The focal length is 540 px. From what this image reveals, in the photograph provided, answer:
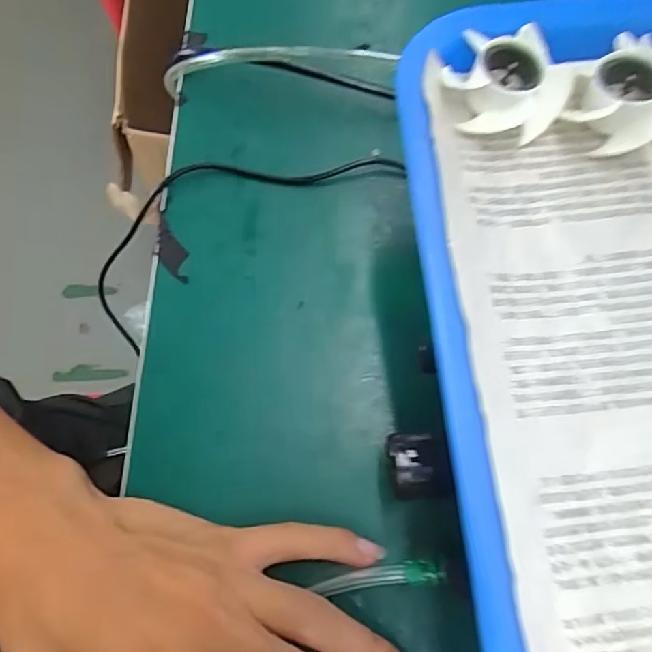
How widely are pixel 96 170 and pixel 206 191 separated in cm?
155.1

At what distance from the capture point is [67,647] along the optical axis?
0.188 meters

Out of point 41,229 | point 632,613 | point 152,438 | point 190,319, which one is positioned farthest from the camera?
point 41,229

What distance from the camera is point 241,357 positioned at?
0.266 metres

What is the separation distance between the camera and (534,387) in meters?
0.170

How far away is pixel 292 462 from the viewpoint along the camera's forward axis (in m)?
0.251

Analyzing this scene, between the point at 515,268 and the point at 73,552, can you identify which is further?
the point at 73,552

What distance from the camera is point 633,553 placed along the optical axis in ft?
0.510

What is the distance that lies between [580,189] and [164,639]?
217 millimetres

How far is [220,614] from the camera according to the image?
19.5cm

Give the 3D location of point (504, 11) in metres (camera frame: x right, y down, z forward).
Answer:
(0.070, -0.123, 0.211)

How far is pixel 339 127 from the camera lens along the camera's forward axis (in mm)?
309

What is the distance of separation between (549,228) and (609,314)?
36mm

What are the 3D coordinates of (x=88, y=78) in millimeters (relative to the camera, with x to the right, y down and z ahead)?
(-690, -720, 1561)

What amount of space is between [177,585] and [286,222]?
18.0 centimetres

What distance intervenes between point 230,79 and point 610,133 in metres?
0.203

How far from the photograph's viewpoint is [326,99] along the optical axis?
30.5 centimetres

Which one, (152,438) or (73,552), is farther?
(152,438)

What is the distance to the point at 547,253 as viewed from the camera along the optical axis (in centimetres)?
18.9

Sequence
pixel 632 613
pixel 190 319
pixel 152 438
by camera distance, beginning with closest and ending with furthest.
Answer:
pixel 632 613
pixel 152 438
pixel 190 319

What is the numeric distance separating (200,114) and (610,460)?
0.914ft

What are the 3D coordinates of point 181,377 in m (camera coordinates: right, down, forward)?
(-0.070, 0.025, 0.258)

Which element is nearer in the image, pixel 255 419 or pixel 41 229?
pixel 255 419
